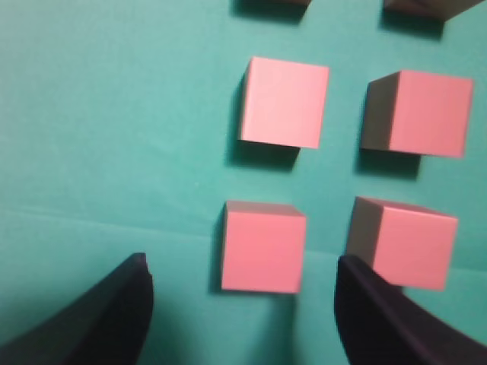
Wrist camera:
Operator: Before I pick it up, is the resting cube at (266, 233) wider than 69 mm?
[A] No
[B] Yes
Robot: A
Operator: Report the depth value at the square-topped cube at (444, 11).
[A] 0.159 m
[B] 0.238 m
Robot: A
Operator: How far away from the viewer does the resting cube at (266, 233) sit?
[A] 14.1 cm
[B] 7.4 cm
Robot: A
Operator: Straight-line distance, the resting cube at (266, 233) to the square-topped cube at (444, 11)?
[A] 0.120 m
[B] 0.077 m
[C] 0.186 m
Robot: A
